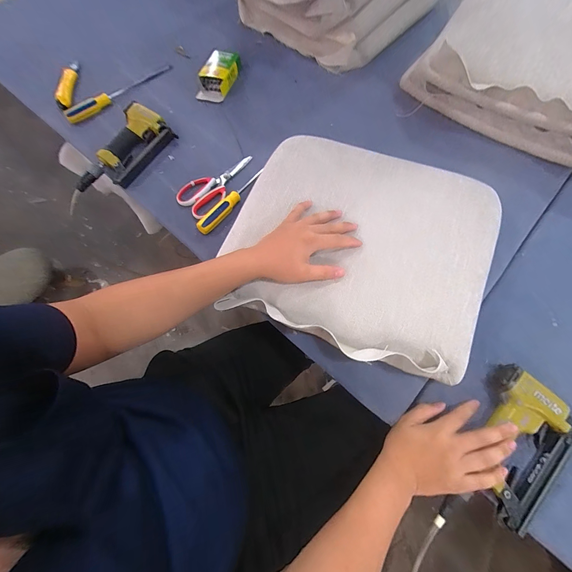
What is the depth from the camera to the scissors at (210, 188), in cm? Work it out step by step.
Opposite edges: (250, 156), (194, 218)
Real size parallel to the image plane ≈ 18.9 cm
Size in pixels = √((250 − 194)² + (218 − 156)²) = 84 px
Focal length ≈ 270 px
Depth = focal length × real size / size in pixels = 270 × 18.9 / 84 = 60.8 cm
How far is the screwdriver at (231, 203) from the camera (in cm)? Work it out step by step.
Opposite edges: (198, 230), (262, 170)
Real size parallel to the image plane ≈ 18.9 cm
Size in pixels = √((262 − 198)² + (230 − 170)²) = 88 px
Depth = focal length × real size / size in pixels = 270 × 18.9 / 88 = 58.0 cm
